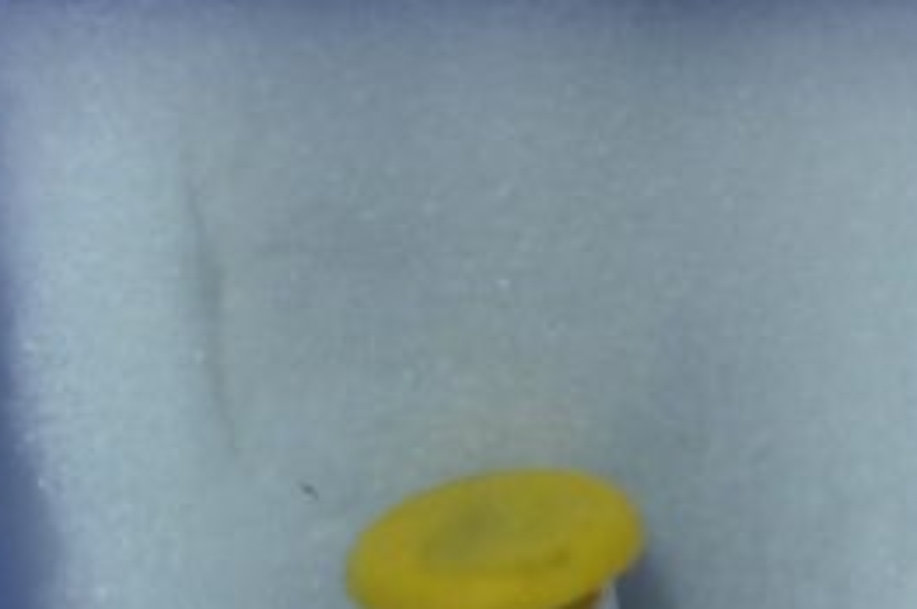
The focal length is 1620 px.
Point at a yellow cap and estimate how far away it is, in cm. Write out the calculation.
Pixel: (495, 551)
Edge pixels: (352, 588), (637, 516)
Apparent size = √((637 − 352)² + (588 − 516)²) = 294 px
Actual size ≈ 3.7 cm
Distance = focal length × actual size / apparent size = 1620 × 3.7 / 294 = 20.4 cm
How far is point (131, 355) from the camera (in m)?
0.223
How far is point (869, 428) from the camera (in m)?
0.229
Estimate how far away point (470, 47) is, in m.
0.217
